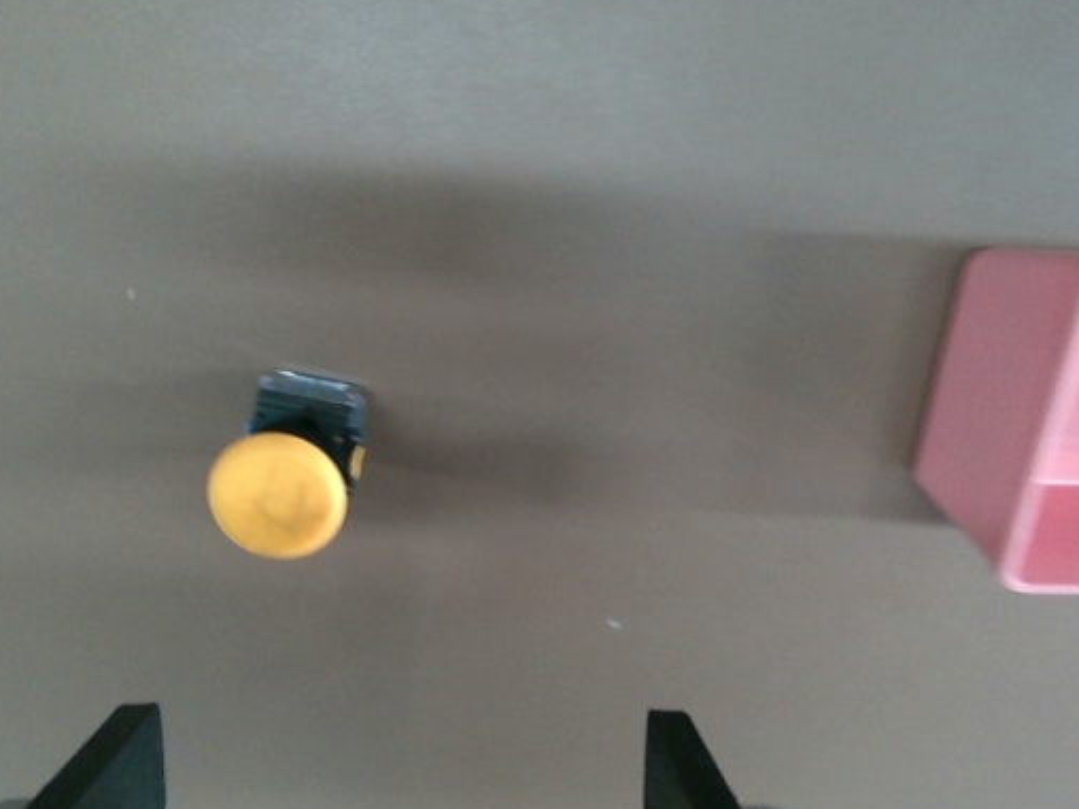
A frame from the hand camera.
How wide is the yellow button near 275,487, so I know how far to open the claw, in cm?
Best guess: 3.9 centimetres.
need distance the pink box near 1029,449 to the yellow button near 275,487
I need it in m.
About 0.228 metres, straight-line.
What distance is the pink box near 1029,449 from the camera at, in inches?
That's 9.8 inches.
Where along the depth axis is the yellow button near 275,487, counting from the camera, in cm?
Somewhere near 23.5 centimetres.
